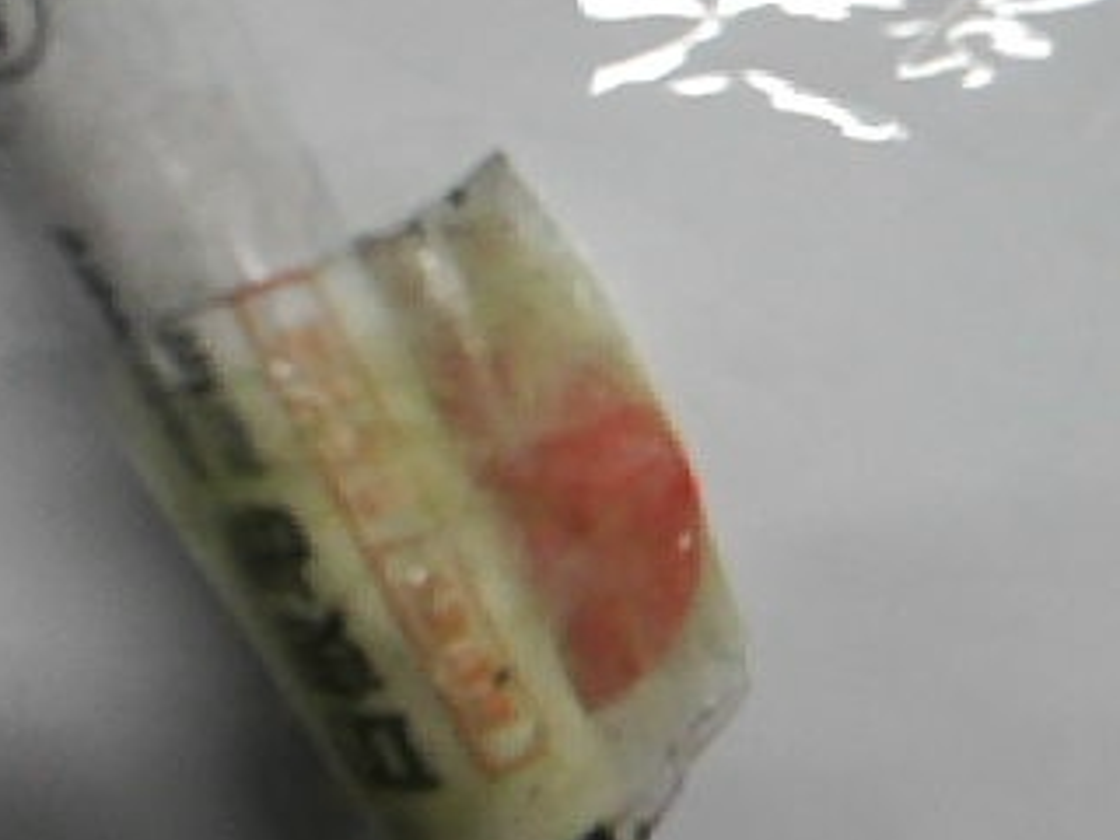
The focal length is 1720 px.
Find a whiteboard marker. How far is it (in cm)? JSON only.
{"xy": [407, 449], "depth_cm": 10.2}
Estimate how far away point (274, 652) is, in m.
0.106
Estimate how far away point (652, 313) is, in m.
0.125
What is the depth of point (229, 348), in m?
0.096
